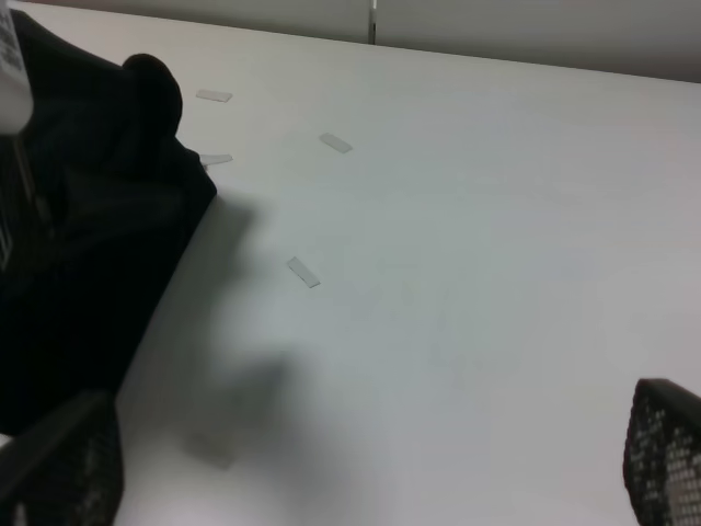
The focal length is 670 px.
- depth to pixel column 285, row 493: 35.3cm
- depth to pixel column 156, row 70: 38.2cm
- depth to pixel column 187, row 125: 57.6cm
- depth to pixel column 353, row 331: 42.6cm
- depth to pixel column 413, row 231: 48.8cm
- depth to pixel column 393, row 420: 38.3cm
